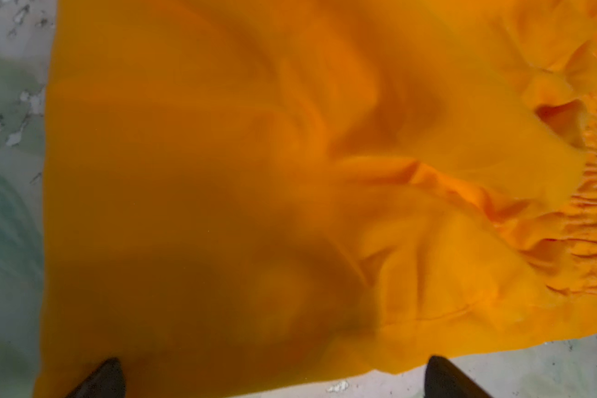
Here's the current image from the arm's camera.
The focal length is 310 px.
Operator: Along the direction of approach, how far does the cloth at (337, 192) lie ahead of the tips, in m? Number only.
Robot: 0.057
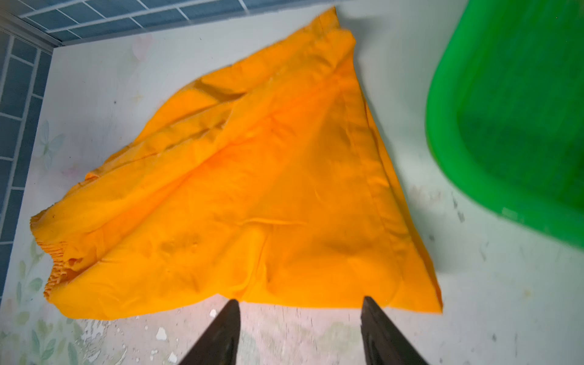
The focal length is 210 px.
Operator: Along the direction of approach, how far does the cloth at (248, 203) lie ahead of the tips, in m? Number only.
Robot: 0.153
